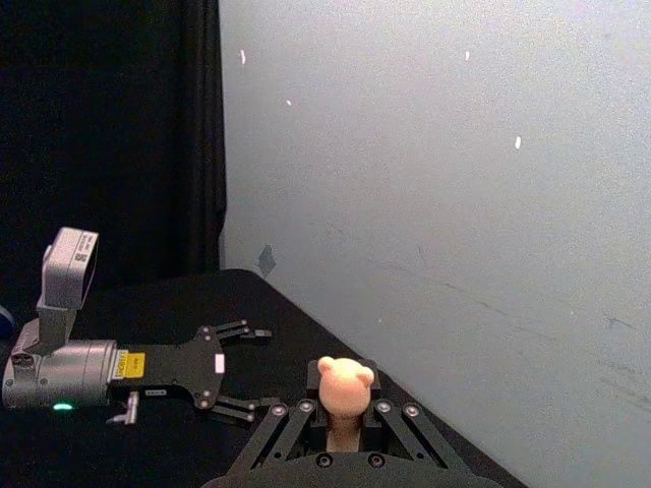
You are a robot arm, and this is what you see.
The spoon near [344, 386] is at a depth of 13.3 centimetres.
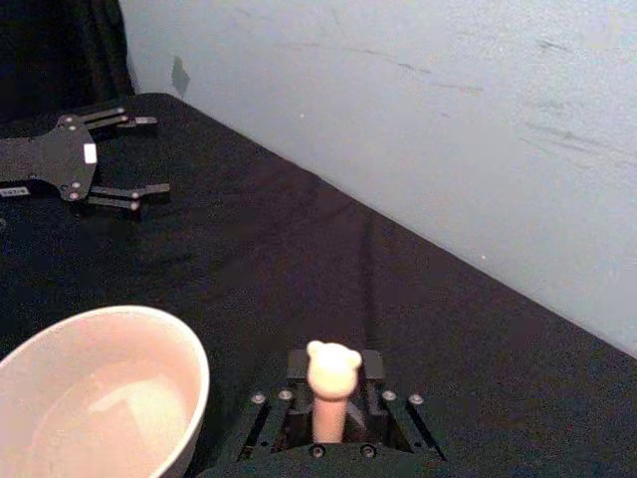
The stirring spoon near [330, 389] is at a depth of 13.4 centimetres.
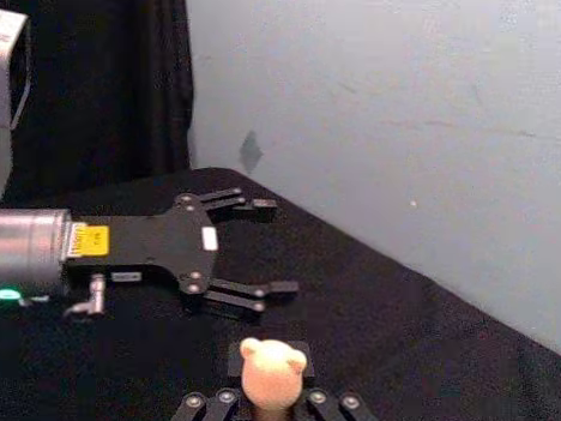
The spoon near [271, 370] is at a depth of 13.5 centimetres.
